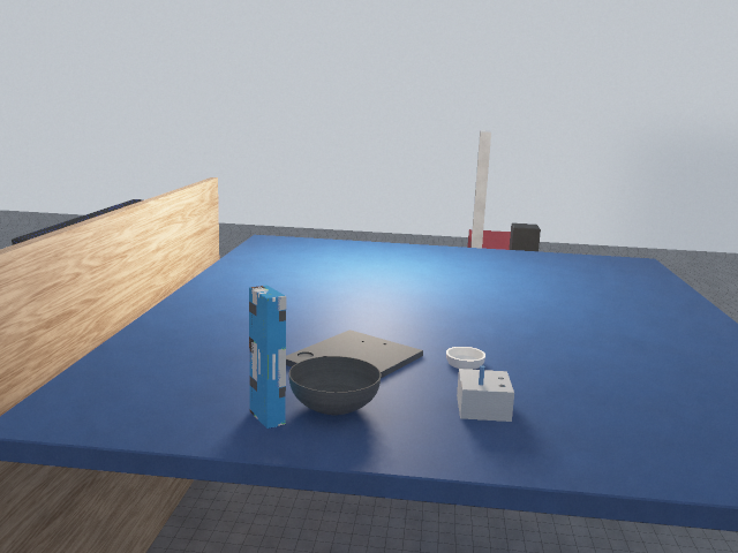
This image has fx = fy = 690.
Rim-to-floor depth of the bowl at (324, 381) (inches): 1.8 inches
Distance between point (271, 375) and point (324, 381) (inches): 5.2 inches
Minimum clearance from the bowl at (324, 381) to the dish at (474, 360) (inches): 6.8 inches
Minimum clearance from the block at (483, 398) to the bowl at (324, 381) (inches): 4.2 inches
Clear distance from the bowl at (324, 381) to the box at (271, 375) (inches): 0.7 inches
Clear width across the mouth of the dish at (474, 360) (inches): 2.2 inches
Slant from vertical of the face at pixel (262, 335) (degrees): 0 deg
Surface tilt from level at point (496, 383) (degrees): 2 deg
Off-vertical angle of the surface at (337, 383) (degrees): 48 deg
